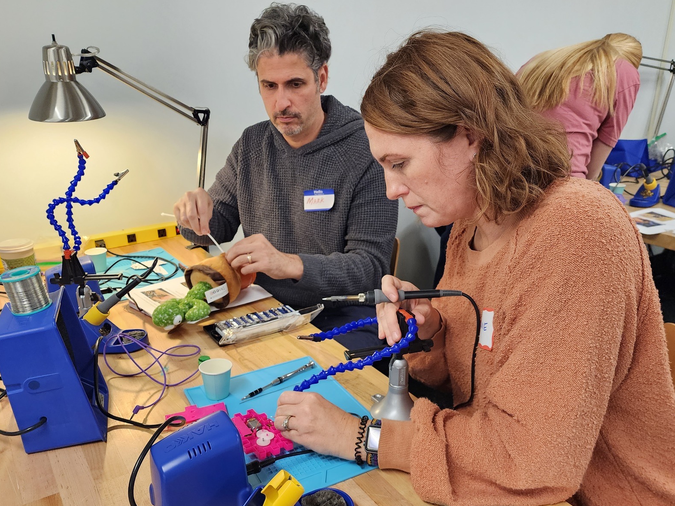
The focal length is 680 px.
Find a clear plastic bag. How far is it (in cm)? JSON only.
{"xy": [261, 324], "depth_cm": 108.7}
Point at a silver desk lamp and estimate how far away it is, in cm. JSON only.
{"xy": [83, 102], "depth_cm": 117.6}
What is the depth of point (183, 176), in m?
1.66
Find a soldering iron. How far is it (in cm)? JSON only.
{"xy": [403, 296], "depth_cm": 87.1}
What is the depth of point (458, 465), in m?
0.74
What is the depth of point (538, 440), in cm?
70.2
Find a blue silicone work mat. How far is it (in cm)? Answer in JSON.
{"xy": [266, 403], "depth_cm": 91.1}
